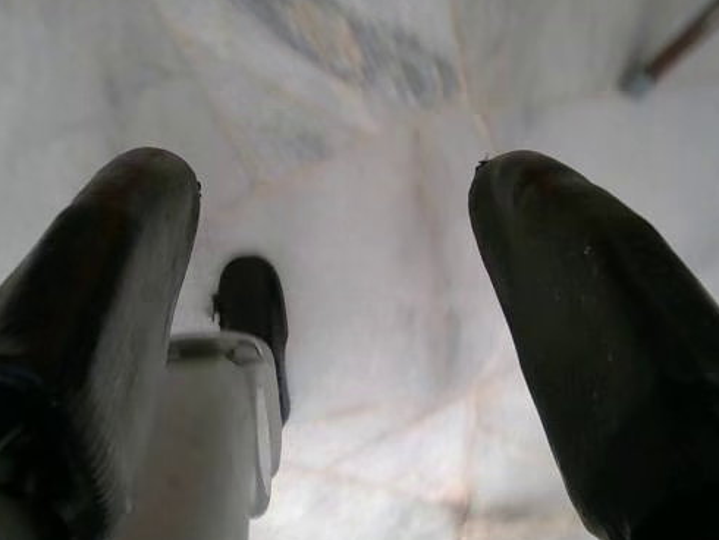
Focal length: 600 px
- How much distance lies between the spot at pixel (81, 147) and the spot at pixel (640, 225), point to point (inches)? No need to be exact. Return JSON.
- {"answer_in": 25}
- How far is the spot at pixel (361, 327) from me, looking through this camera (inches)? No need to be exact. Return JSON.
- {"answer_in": 25}
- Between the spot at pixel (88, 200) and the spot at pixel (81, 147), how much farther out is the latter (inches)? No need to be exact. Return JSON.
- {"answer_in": 21}
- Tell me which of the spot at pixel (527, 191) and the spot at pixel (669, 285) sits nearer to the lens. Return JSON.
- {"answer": "spot at pixel (669, 285)"}
